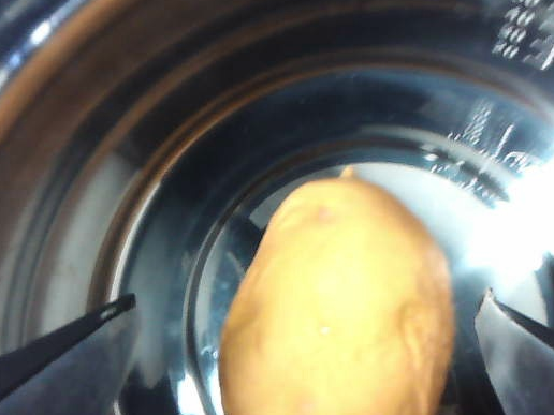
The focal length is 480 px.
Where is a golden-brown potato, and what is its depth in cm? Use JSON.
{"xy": [335, 281], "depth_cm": 11.1}
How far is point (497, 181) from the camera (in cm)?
17.2
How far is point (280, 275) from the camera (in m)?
0.117
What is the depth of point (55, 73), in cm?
12.9
